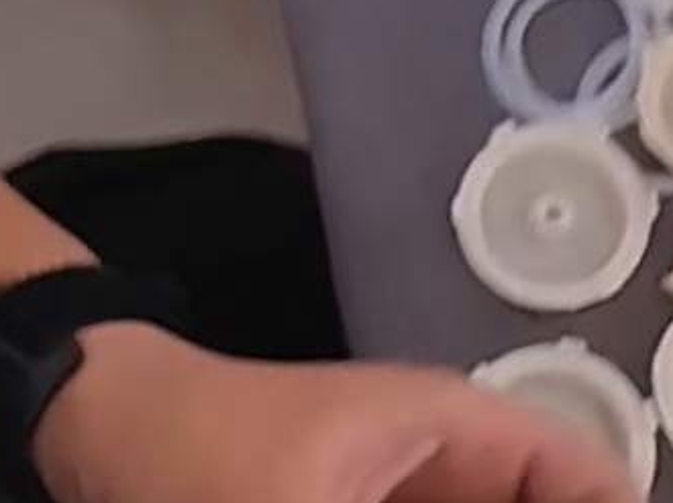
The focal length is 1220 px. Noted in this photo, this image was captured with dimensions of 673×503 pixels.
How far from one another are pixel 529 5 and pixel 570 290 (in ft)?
0.320

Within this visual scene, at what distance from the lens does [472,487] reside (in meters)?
0.242

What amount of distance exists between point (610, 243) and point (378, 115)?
0.094m

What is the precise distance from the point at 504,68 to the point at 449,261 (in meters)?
0.064

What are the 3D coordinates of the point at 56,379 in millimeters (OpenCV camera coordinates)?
(-58, 26, 262)

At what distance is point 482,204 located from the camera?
35.6 centimetres

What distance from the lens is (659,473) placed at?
1.092 feet

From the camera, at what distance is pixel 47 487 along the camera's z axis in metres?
0.270

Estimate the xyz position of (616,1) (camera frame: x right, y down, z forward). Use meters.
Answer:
(0.087, -0.078, 0.370)

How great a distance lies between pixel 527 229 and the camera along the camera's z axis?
352 millimetres

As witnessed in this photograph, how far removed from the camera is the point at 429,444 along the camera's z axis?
238 millimetres

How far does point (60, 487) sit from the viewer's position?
268 millimetres

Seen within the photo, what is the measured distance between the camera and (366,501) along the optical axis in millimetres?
232

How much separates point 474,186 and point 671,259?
2.42 inches

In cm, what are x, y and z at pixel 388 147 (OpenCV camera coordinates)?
(1.7, -3.4, 39.6)

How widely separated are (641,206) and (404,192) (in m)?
0.081

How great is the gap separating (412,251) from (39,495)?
15.4cm

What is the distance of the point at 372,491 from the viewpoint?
23.2cm
